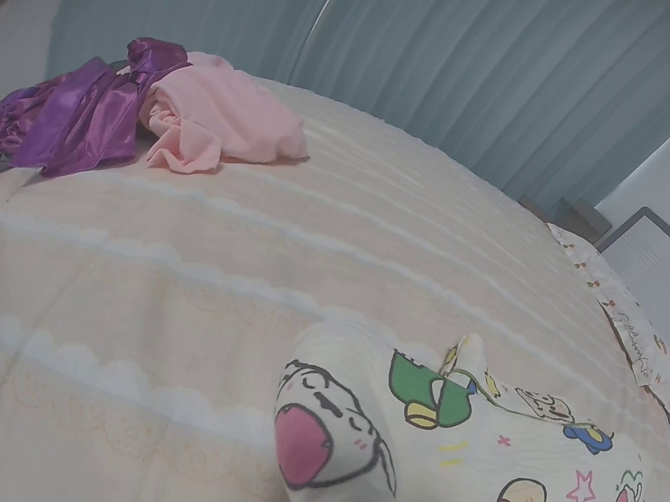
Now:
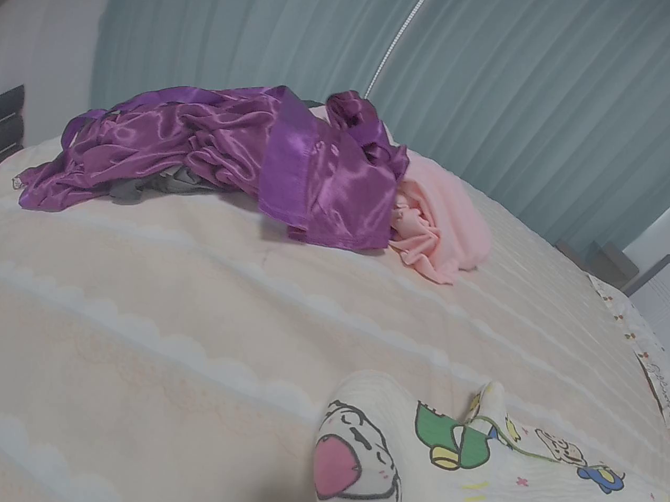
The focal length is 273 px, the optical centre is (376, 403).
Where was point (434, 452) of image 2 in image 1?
moved
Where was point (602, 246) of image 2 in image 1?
[572, 203]
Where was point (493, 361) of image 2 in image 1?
[196, 230]
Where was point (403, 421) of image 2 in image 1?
moved
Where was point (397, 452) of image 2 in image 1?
moved
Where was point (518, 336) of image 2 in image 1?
[301, 213]
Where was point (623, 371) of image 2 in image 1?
[567, 306]
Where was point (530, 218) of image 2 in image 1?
[486, 173]
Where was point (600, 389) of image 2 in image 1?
[492, 298]
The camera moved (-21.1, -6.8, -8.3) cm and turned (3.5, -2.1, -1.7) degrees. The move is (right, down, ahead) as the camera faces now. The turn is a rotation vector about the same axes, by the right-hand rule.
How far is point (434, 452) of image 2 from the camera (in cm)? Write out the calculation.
Same point in image 1: it moved, so can't triangulate
Depth by eye ~ 11.7 cm
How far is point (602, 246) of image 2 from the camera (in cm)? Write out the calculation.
Same point in image 1: (572, 203)
Lens distortion: too large to triangulate
Depth by eye ~ 122.7 cm
